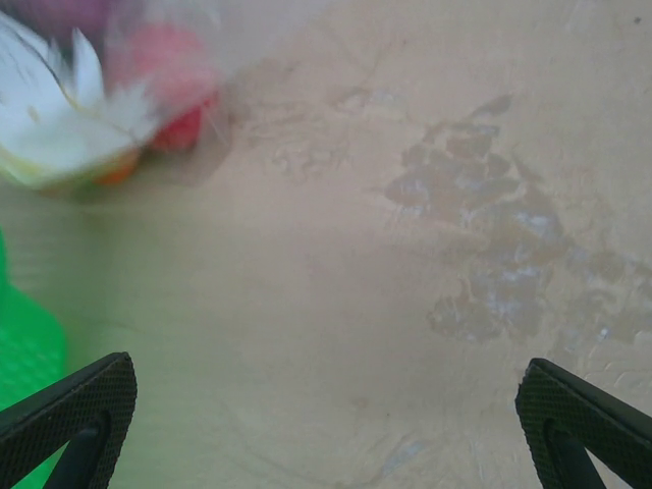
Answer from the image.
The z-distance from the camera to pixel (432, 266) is 23cm.
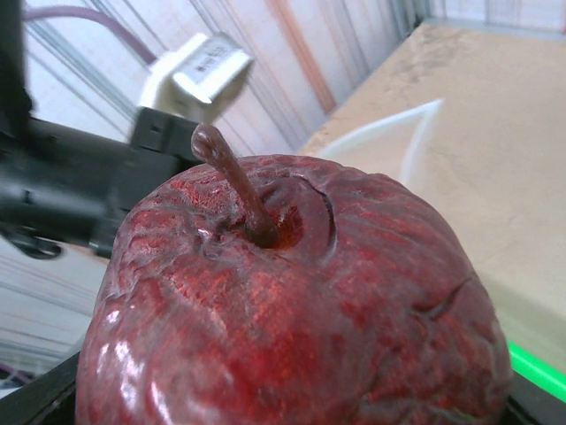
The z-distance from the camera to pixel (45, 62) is 45cm.
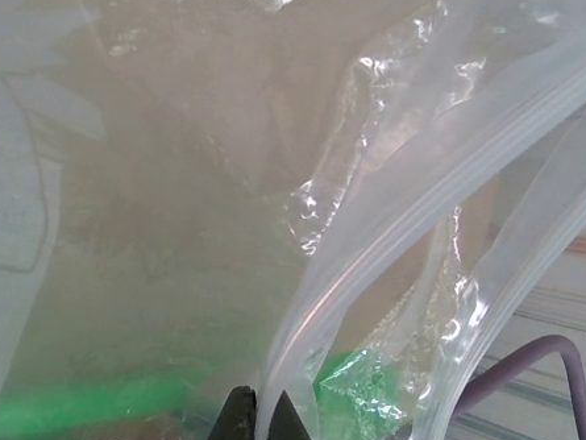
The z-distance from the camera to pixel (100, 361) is 31cm.
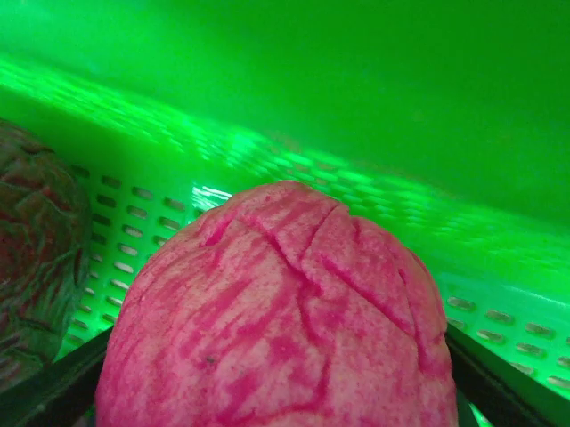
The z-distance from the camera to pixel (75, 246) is 10cm.
